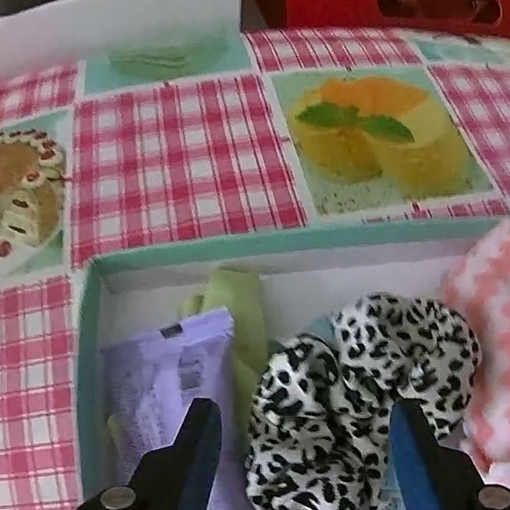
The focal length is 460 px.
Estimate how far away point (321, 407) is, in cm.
14.8
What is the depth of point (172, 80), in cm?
26.8
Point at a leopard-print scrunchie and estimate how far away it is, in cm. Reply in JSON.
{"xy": [322, 399], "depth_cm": 15.0}
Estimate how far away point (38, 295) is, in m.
0.20
